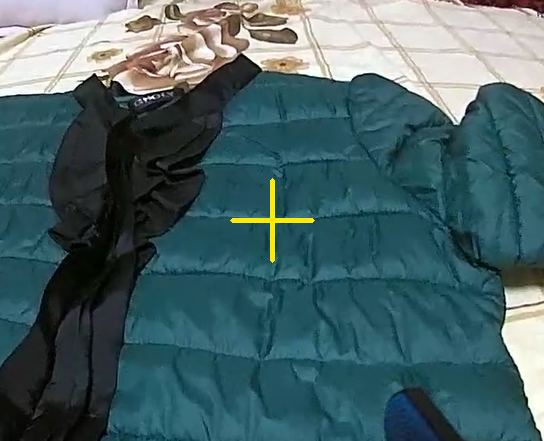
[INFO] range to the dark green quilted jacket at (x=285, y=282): 24.9 centimeters.
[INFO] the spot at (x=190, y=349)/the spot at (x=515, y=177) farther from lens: The spot at (x=515, y=177).
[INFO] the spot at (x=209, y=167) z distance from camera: 32.5 centimeters.
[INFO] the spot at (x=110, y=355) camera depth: 21.0 centimeters.
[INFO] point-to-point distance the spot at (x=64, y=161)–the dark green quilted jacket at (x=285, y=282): 19.5 centimeters.
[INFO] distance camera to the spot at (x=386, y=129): 33.9 centimeters.
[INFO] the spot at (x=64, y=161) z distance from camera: 32.9 centimeters.
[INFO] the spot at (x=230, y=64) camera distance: 41.2 centimeters.
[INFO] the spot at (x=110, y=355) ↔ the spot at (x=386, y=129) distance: 24.4 centimeters.
